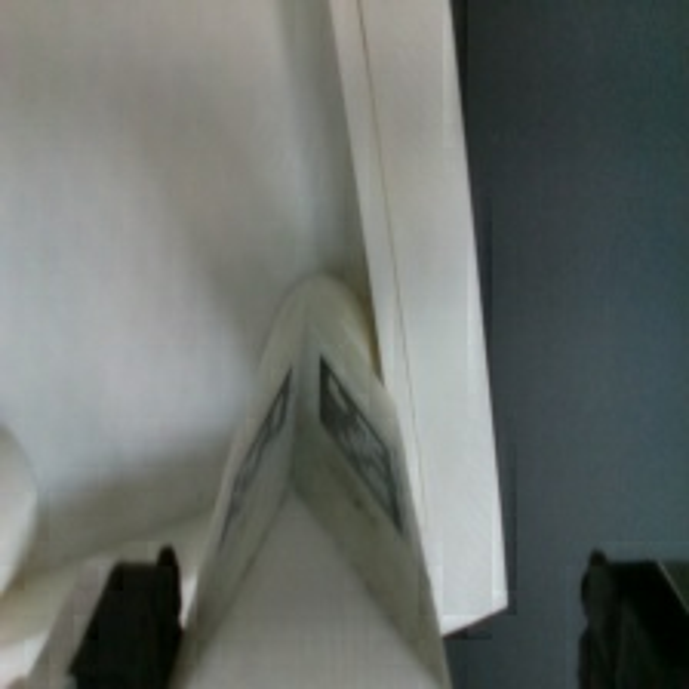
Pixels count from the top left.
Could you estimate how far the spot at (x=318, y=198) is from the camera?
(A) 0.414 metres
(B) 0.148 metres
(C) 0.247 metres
B
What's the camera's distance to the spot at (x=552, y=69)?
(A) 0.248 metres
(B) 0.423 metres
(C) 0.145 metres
C
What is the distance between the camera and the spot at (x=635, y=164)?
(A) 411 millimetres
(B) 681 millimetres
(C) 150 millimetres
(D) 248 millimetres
C
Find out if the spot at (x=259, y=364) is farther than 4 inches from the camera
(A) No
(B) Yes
B
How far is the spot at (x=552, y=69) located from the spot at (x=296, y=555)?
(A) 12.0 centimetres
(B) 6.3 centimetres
A
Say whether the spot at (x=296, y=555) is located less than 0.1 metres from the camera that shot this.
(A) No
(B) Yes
B
